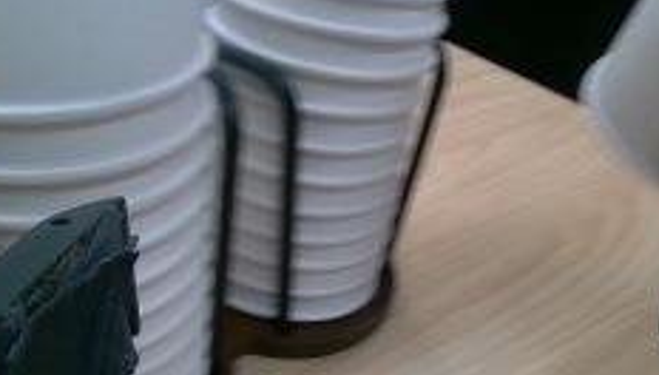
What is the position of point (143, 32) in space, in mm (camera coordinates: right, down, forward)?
(-43, -35, 144)

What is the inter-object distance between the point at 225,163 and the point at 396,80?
6.8 cm

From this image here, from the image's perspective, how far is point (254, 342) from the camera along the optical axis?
0.853 feet

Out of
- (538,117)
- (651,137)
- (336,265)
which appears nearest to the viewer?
(651,137)

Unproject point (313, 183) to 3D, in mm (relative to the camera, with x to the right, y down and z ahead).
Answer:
(-6, -1, 228)

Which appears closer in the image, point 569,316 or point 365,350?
point 365,350

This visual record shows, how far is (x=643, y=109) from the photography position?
0.646 ft

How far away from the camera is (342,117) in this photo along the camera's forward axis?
216 millimetres

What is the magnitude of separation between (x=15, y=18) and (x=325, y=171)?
121mm

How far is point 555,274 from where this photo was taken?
1.117ft

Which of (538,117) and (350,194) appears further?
(538,117)

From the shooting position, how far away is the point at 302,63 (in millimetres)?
205

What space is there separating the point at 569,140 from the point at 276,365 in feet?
1.105

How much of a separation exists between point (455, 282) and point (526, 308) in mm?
38

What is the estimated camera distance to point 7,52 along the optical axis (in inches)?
5.11

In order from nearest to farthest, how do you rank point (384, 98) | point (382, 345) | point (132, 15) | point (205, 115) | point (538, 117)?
point (132, 15)
point (205, 115)
point (384, 98)
point (382, 345)
point (538, 117)

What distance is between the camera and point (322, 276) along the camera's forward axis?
256mm

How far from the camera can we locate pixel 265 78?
205mm

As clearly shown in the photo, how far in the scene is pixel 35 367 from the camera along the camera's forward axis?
0.068m

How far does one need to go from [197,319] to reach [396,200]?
10.3 cm

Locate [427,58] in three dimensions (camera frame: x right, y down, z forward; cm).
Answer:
(3.6, -4.7, 22.9)

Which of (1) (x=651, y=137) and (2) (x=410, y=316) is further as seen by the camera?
(2) (x=410, y=316)

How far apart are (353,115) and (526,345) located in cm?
15.1
